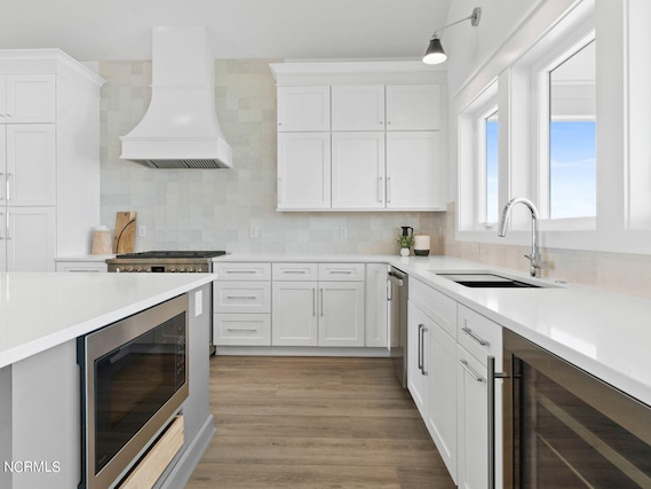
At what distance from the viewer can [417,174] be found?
380cm

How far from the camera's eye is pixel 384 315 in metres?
3.52

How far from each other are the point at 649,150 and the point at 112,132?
4.51 meters

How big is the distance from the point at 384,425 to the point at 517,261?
3.98 ft

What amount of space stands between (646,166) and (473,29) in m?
2.06

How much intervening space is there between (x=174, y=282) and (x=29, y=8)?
3851 millimetres

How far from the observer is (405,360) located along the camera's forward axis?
2.68 metres

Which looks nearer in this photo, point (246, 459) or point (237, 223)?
point (246, 459)

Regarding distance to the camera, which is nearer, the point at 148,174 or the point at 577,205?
the point at 577,205

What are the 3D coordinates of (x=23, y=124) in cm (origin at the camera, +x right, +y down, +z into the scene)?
(-267, -106, 355)

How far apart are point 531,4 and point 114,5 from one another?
361cm

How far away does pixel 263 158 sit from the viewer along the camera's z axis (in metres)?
4.21

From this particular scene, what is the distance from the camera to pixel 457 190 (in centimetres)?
353

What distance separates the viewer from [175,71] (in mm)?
3838

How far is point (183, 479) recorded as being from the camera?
5.78 feet

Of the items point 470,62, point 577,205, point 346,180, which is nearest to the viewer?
point 577,205

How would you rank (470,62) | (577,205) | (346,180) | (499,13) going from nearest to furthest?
(577,205), (499,13), (470,62), (346,180)

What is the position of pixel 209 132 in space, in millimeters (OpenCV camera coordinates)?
(-1070, -1037, 3732)

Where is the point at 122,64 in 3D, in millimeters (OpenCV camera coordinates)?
(-2134, -1892, 4245)

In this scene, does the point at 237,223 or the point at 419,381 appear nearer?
the point at 419,381

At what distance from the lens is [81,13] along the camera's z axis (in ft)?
12.6

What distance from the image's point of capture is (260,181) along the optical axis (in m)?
4.22

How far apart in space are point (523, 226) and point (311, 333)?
197 centimetres
